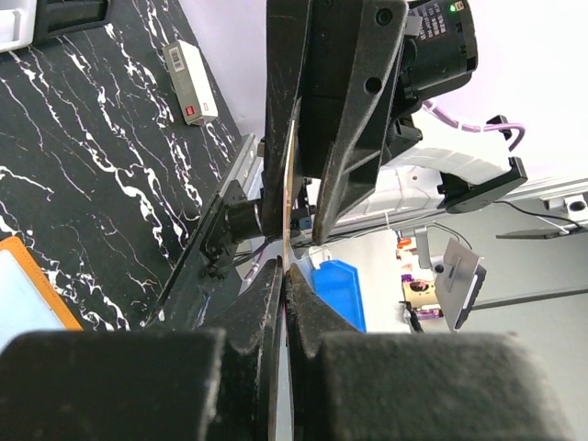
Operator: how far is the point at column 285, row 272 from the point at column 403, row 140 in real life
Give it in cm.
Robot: 24.8 cm.
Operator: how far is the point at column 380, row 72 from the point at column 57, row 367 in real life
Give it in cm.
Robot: 17.2 cm.
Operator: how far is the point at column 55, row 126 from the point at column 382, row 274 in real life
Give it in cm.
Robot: 309.0 cm.
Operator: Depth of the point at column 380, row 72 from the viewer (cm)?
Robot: 16.8 cm.
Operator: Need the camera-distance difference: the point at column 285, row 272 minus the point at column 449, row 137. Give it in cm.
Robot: -25.1 cm.
